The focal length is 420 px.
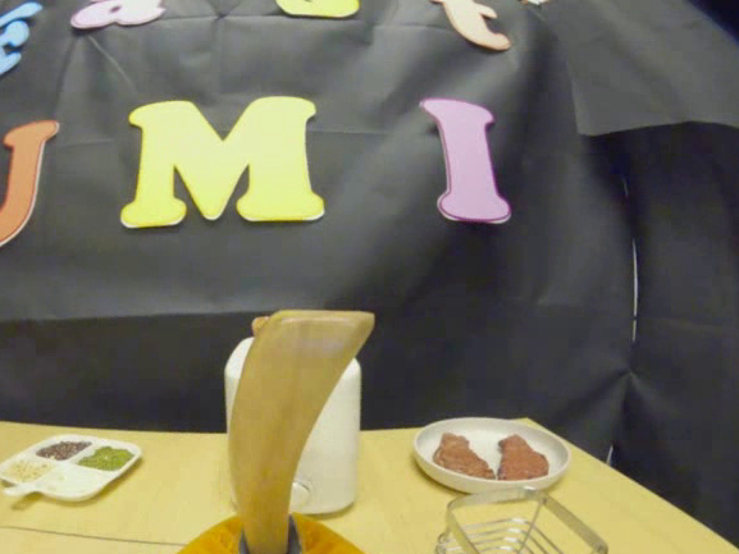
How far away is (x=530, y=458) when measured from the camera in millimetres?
418

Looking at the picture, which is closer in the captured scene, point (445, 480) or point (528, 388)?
point (445, 480)

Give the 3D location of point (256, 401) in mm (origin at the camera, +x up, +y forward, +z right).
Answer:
(-32, 86, -25)

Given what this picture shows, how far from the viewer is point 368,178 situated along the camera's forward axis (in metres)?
0.707

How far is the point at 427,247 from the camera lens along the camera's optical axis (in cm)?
71.3

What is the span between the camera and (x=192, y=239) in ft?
2.042

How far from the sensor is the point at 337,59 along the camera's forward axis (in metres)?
0.732

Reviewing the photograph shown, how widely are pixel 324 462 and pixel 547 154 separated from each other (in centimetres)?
82.3

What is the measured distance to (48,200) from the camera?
0.539 m

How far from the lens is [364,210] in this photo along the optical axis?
698 millimetres

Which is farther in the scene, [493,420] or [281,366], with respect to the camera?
[493,420]

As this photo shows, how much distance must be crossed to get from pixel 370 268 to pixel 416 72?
494 millimetres

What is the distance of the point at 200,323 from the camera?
602 mm

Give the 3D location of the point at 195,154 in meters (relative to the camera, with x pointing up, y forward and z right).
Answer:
(0.257, 0.641, -0.282)

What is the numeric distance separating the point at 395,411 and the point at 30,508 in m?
0.595

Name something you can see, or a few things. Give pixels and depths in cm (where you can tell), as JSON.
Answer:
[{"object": "wooden spoon", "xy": [287, 399], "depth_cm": 8.7}, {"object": "clear tray", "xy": [4, 534]}]

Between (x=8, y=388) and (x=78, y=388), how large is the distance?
0.148 m
